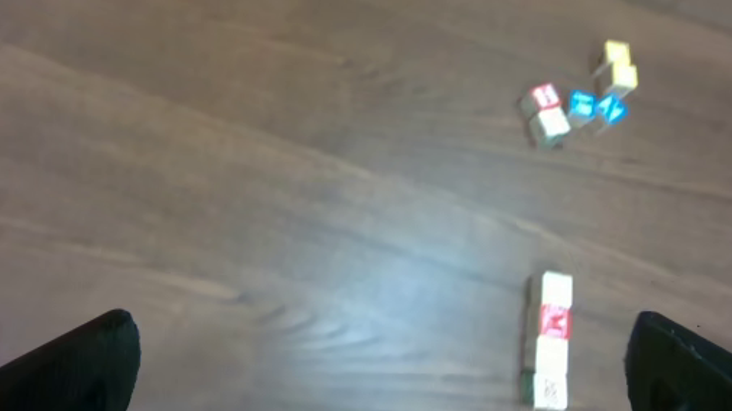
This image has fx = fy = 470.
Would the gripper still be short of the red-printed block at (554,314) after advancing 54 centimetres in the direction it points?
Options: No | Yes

No

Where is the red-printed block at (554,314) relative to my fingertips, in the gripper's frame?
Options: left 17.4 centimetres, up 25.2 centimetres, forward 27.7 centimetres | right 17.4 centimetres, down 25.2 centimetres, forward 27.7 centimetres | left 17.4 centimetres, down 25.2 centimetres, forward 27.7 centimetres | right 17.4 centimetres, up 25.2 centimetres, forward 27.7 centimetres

right 17.4 centimetres, down 25.2 centimetres, forward 27.7 centimetres

